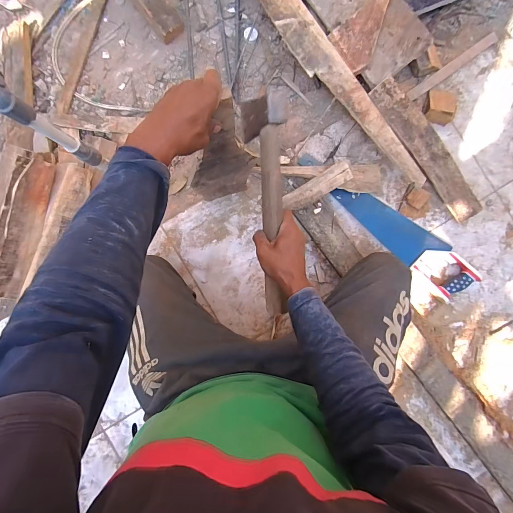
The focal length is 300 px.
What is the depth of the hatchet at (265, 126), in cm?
47.5
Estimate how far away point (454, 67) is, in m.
0.778
